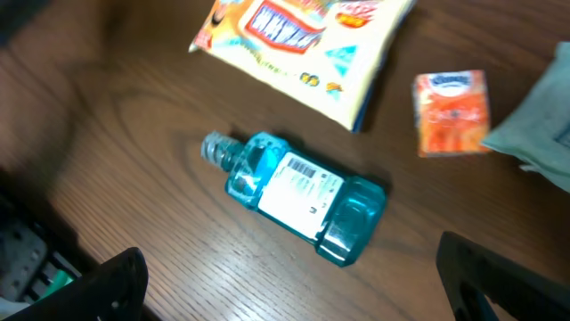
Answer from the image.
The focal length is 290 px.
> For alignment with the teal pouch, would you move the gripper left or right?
Easy: right.
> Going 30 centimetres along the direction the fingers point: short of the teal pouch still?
no
